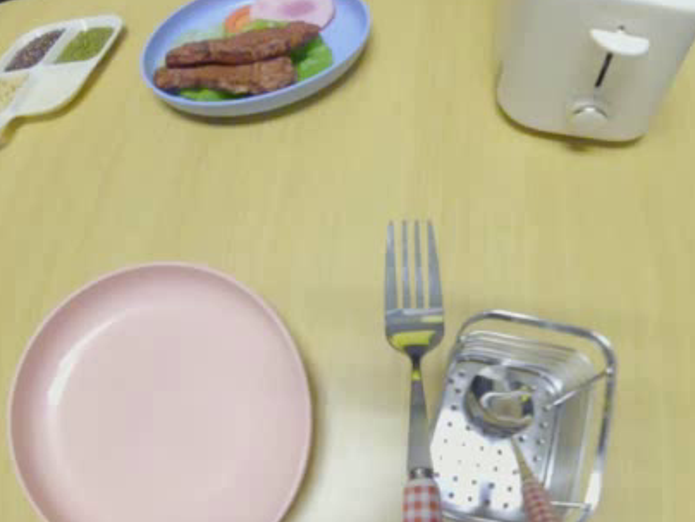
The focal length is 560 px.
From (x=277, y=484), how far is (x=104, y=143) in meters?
0.345

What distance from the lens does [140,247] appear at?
1.246 ft

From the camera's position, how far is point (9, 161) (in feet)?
1.442

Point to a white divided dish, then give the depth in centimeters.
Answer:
(45,68), 47.4 centimeters

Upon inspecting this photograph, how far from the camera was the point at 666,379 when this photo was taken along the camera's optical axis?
0.991ft

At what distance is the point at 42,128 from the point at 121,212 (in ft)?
0.565

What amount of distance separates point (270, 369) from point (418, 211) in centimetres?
15.9

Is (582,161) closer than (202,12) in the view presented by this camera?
Yes

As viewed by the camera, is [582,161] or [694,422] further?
[582,161]

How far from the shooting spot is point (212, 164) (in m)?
0.414

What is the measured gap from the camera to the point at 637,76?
31.3 centimetres

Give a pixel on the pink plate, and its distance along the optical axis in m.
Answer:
(160, 417), 0.313 m

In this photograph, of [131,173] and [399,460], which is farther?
[131,173]

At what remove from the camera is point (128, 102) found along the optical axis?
460mm

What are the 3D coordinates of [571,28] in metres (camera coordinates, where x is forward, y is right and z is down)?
(0.296, 0.131, -0.170)

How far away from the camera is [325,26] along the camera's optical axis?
47.6 cm

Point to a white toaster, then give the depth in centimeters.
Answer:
(597, 14), 27.7 centimeters

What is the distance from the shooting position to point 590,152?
0.397 metres

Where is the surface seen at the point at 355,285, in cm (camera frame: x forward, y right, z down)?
(35.4, 0.5, 1.7)

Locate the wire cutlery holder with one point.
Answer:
(528, 416)

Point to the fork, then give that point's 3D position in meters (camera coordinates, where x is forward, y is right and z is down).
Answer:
(415,338), at (0.184, 0.023, 0.030)

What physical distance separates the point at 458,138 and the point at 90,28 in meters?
0.423
